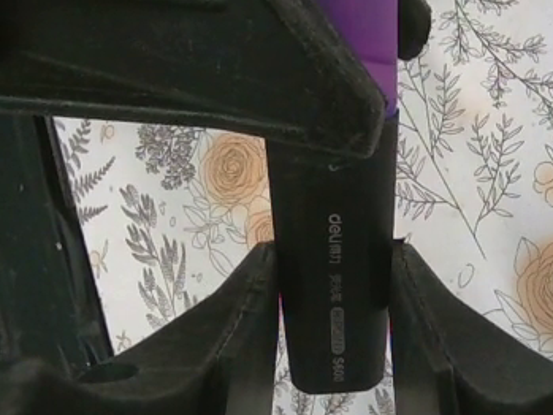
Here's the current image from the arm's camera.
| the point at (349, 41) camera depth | 11.3 cm |
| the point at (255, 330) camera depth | 9.7 cm |
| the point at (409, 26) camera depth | 14.1 cm |
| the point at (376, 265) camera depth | 13.9 cm |
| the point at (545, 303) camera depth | 24.2 cm |
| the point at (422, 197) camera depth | 27.2 cm |
